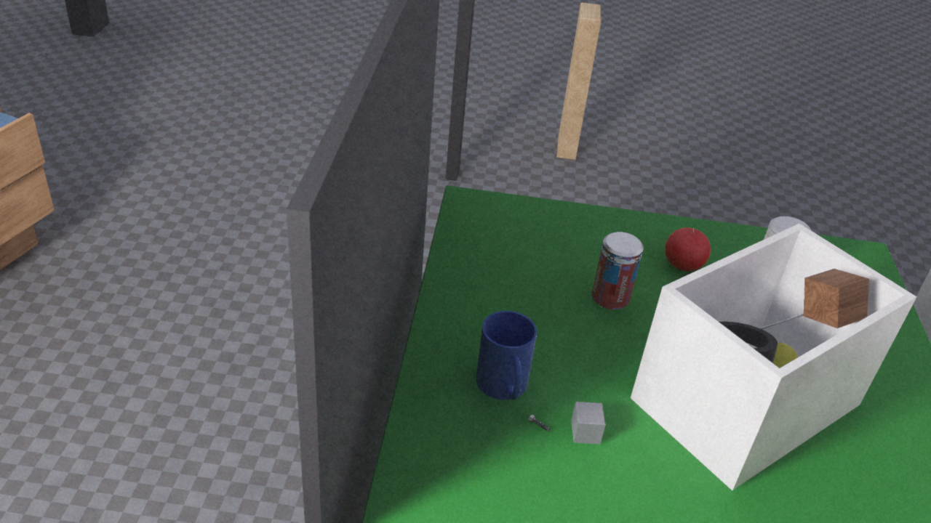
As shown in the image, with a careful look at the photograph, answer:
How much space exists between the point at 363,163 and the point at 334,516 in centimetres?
46.8

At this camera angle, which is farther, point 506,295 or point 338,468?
point 506,295

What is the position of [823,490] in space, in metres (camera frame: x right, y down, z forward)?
(0.497, 0.318, 1.200)

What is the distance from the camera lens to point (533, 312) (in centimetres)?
144.6

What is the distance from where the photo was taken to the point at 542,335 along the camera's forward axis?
140.3 centimetres

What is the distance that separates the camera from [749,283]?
1.31m

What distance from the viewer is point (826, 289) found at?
120.5 centimetres

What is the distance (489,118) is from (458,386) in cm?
225.9

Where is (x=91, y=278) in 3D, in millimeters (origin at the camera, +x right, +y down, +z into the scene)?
(-1075, 49, 2486)

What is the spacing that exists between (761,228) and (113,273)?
5.905 feet

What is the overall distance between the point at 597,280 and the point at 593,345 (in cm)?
11.9

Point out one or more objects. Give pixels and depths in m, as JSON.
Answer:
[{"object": "can", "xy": [617, 270], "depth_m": 1.411}]

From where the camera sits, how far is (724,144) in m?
3.41

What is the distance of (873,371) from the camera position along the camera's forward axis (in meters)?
1.28

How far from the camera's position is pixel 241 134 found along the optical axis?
3175mm

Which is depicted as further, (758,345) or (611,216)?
(611,216)

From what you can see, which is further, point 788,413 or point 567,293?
point 567,293

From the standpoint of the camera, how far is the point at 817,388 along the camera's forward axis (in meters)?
1.17
